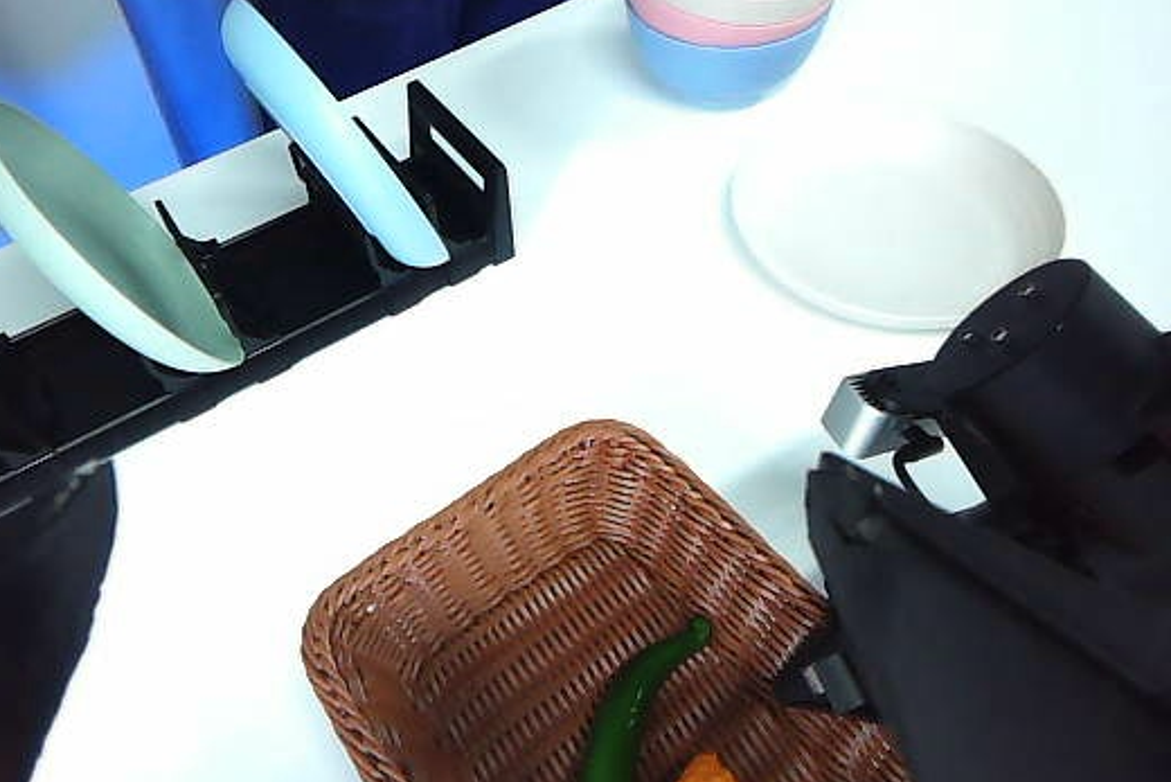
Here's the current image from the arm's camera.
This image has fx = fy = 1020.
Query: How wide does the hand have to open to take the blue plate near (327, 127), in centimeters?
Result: 3.1 centimeters
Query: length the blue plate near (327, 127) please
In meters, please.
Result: 0.191 meters
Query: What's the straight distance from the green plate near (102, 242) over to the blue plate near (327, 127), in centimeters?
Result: 14.1 centimeters
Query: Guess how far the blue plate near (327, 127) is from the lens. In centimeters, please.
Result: 53.7 centimeters
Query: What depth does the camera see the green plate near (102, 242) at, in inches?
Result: 22.1 inches
